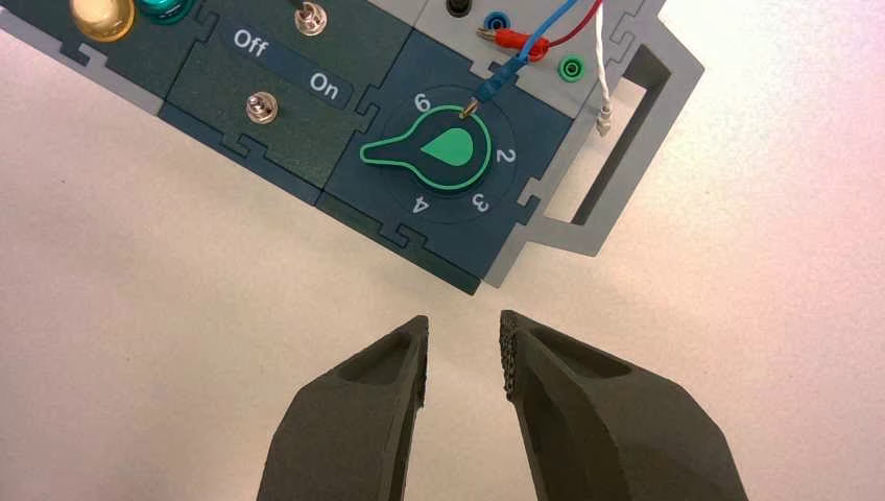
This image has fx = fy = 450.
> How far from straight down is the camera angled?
3 deg
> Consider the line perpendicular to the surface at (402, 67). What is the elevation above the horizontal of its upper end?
90 deg
